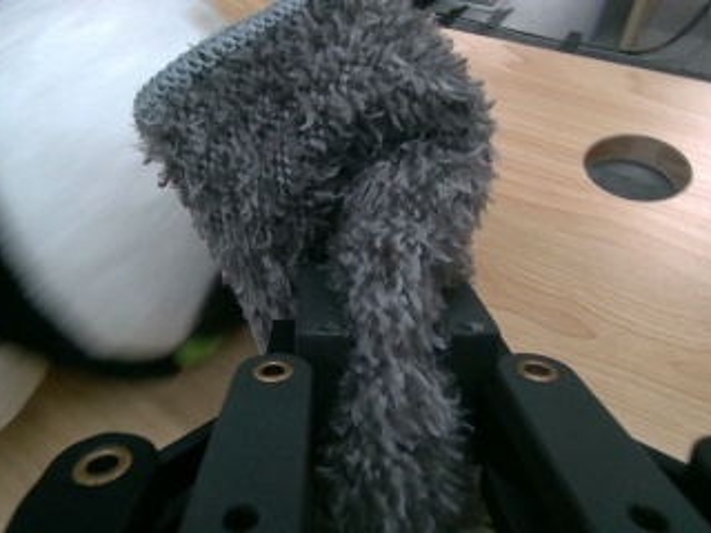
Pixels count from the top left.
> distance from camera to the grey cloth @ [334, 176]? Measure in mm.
87 mm
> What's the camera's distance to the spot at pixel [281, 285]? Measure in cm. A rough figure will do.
9 cm
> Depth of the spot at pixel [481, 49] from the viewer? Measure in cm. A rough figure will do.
33 cm
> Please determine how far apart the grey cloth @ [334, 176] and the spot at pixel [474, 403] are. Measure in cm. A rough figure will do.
5 cm
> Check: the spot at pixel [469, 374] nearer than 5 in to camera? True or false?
true
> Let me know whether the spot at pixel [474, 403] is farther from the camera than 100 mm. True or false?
false
